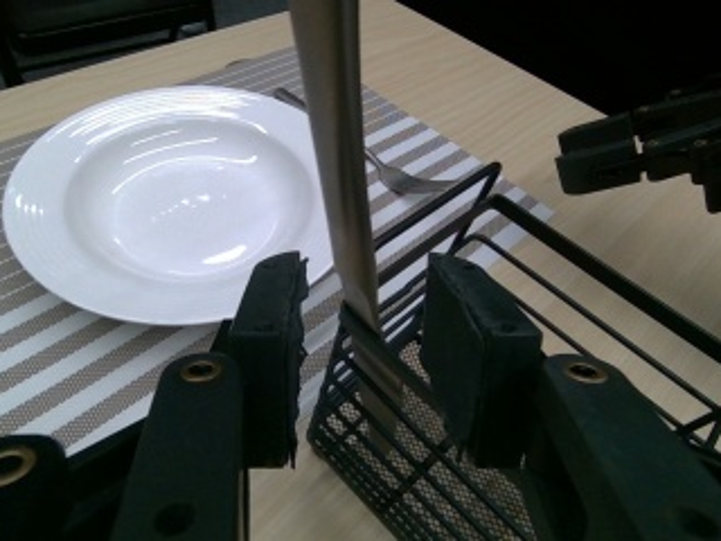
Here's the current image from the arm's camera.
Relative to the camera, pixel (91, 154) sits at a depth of 30.7 cm.
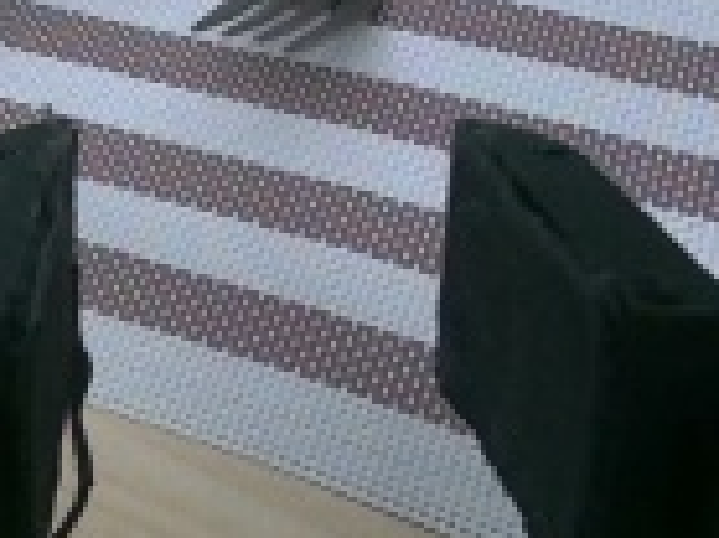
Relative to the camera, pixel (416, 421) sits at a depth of 17.1 cm.
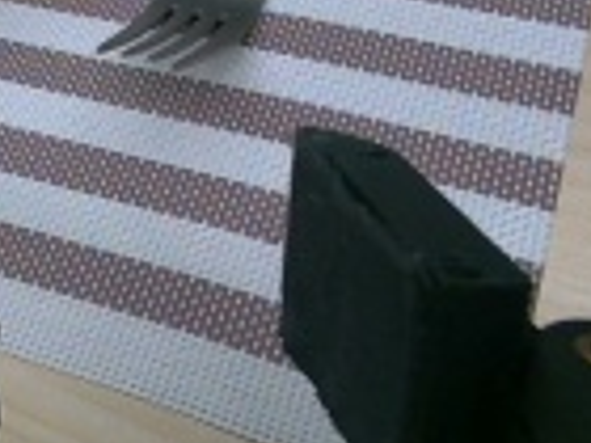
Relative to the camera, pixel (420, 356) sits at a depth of 7.6 cm.
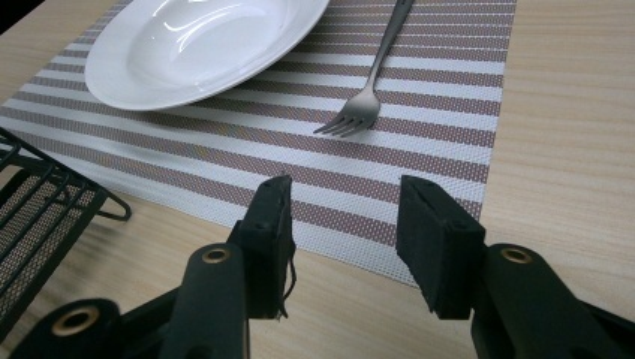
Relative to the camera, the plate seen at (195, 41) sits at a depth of 29.6 cm.
